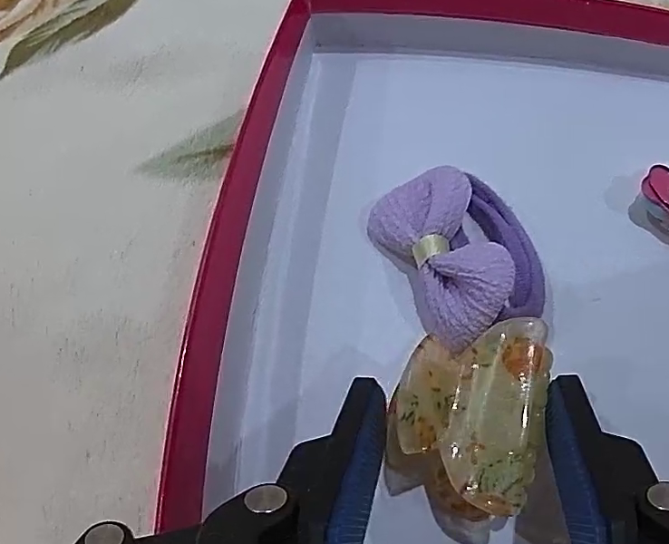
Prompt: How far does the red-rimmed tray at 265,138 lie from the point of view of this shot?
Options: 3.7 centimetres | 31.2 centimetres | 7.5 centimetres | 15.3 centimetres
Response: 15.3 centimetres

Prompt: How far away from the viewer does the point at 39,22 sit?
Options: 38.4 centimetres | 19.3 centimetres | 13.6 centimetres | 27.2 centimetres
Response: 27.2 centimetres

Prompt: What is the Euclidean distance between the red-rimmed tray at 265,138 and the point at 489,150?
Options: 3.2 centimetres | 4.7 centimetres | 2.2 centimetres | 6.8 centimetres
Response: 6.8 centimetres

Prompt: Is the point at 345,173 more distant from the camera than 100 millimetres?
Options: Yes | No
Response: Yes

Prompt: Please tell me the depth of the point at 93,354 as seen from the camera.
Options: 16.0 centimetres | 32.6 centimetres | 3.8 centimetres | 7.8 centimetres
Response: 16.0 centimetres

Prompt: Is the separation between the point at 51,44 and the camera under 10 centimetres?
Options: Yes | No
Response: No

